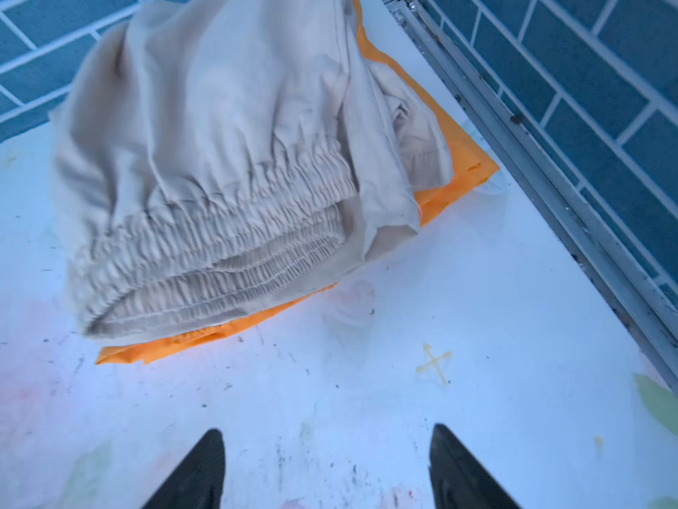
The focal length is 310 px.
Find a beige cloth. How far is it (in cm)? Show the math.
Pixel: (221, 113)
Edges: (53, 194), (424, 104)
Apparent size = √((424 - 53)² + (194 - 104)²) = 382 px
Real size ≈ 22.4 cm
Depth = focal length × real size / apparent size = 310 × 22.4 / 382 = 18.2 cm
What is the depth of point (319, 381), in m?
0.221
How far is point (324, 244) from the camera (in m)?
0.194
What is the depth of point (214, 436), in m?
0.088
